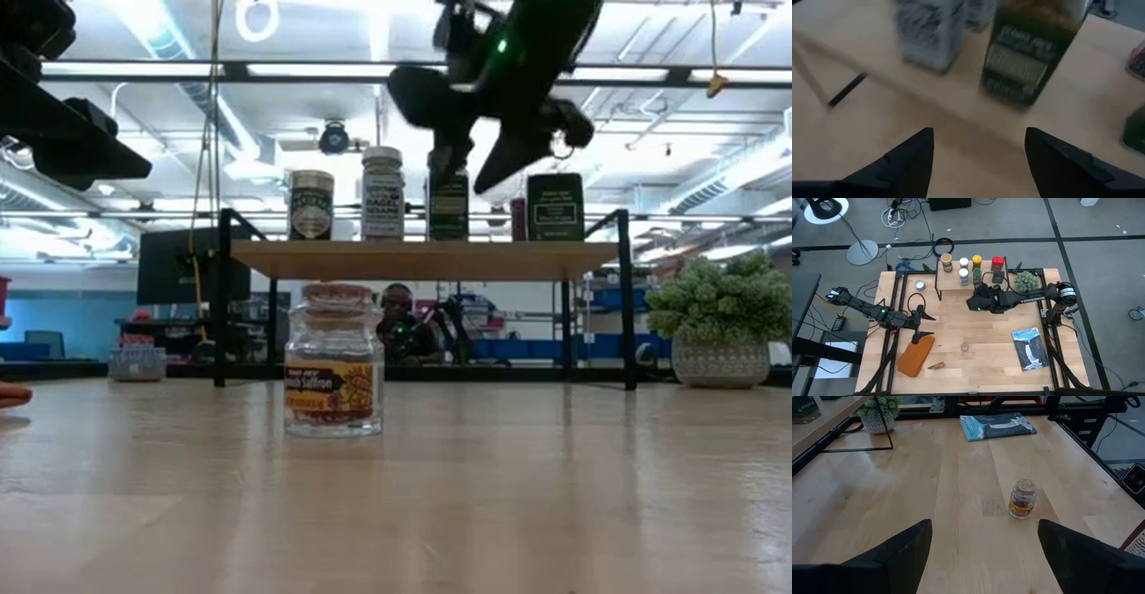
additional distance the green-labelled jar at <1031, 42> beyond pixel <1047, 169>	0.032 m
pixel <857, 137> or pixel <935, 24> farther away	pixel <857, 137>
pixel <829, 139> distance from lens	0.295 m
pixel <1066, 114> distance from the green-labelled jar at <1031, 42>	0.085 m
